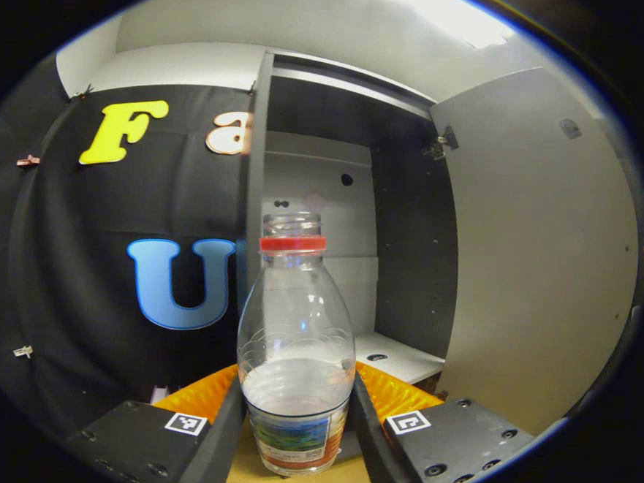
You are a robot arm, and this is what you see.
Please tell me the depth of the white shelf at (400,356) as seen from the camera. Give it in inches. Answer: Maybe 16.9 in.
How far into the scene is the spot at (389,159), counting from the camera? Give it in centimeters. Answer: Roughly 57.3 cm.
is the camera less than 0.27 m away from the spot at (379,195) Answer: No.
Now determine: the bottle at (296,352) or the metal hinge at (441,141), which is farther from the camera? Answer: The metal hinge lies farther out.
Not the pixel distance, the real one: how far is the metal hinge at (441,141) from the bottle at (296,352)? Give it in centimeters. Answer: I get 48.2 cm.
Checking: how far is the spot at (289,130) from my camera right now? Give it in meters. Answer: 0.539 m.
